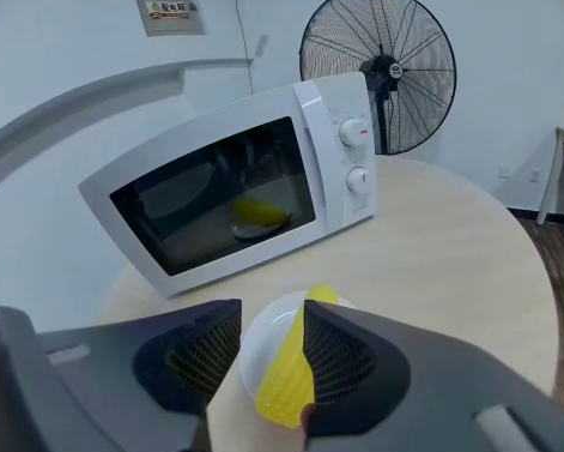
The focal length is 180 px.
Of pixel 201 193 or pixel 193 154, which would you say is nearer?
pixel 193 154

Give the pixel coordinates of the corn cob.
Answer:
(284,374)

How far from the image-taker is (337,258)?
0.959ft

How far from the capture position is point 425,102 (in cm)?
60.2

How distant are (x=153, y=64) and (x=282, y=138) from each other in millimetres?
1111

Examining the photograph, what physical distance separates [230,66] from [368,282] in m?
1.606

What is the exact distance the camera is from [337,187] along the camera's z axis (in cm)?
25.4

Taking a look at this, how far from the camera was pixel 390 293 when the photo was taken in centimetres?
21.5

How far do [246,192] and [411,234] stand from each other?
0.284 metres

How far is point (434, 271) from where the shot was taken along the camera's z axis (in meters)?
0.212

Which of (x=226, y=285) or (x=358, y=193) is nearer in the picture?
(x=358, y=193)

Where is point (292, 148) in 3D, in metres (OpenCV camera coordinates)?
(0.015, -0.104, 0.229)

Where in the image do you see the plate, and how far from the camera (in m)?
[264,332], 0.208 m

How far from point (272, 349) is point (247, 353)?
0.032 meters

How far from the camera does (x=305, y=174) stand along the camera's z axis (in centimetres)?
25.2

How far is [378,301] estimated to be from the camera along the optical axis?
212 millimetres

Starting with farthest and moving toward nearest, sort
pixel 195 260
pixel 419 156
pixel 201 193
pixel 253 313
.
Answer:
pixel 419 156, pixel 195 260, pixel 253 313, pixel 201 193

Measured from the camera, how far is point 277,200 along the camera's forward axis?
10.38 inches

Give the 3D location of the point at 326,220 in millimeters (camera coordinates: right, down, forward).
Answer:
(73, -10, 294)
